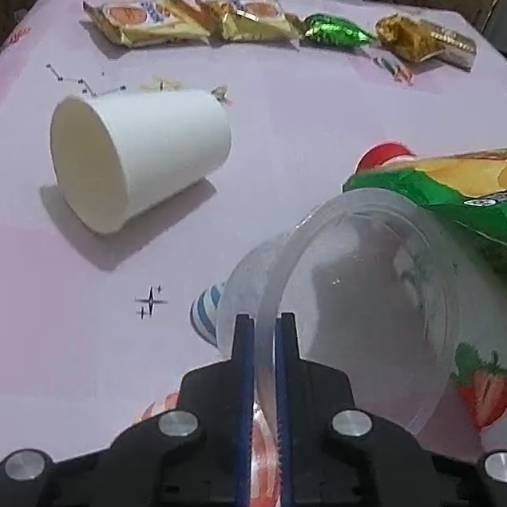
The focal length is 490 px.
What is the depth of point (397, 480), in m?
0.07
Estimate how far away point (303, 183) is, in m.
0.32
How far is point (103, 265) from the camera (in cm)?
24.0
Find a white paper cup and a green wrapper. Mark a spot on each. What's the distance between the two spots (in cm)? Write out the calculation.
White paper cup: at (124, 153), depth ≈ 21.5 cm
Green wrapper: at (327, 31), depth ≈ 48.1 cm
Difference in the image plane ≈ 20.2 cm
Depth difference = 48.1 − 21.5 = 26.6 cm
Total distance = √(difference in the image plane² + depth difference²) = √(20.2² + 26.6²) = 33.4 cm
